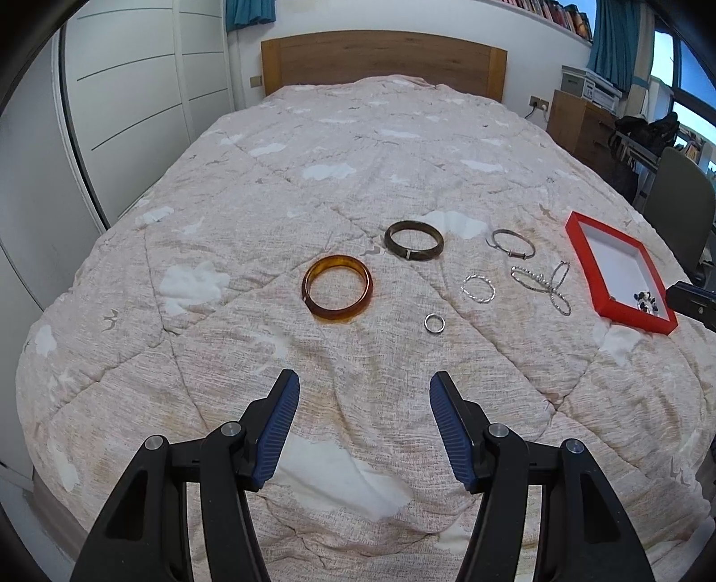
1. At what distance from the camera does the point at x=209, y=407 appear?
Approximately 8.1 inches
2. How far off is the point at x=142, y=250 from whoever took this picture?
Approximately 13.0 inches
3. In this picture, how far from the camera is the point at x=399, y=350?
Approximately 9.8 inches
